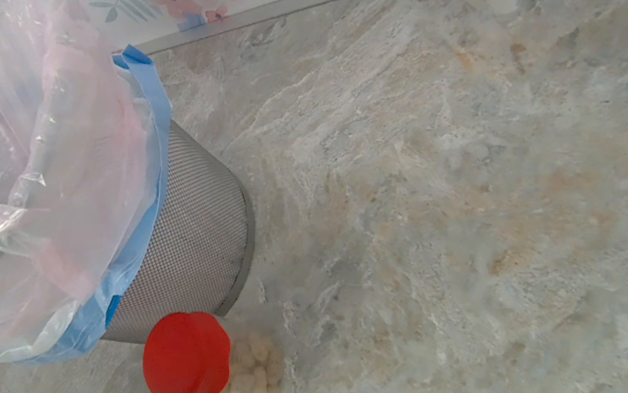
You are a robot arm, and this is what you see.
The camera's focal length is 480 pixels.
Prompt: What's the z-distance of point 311,316 from the camera?
Response: approximately 0.465 metres

Prompt: What distance is point 101,292 from the camera at?
Response: approximately 0.317 metres

Prompt: Along the viewing direction, how far away is point 492,22?
Response: approximately 0.491 metres

Prompt: Please report the distance between the lens and point 411,200.
Response: approximately 0.463 metres

Prompt: How far is point 311,316 to point 411,200?
Response: approximately 0.137 metres

